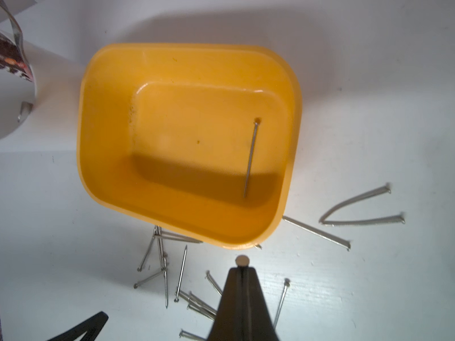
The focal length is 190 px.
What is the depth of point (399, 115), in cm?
18.4
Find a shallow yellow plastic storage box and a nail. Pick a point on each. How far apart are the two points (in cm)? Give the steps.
Shallow yellow plastic storage box: at (173, 102), depth ≈ 25.1 cm
Nail: at (186, 245), depth ≈ 26.3 cm
Difference across the image ≈ 18.0 cm
Depth difference = 26.3 - 25.1 = 1.2 cm
Straight-line distance = sqrt(difference across the image^2 + depth difference^2) = sqrt(18.0^2 + 1.2^2) = 18.0 cm
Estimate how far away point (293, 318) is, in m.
0.225
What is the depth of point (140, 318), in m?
0.294
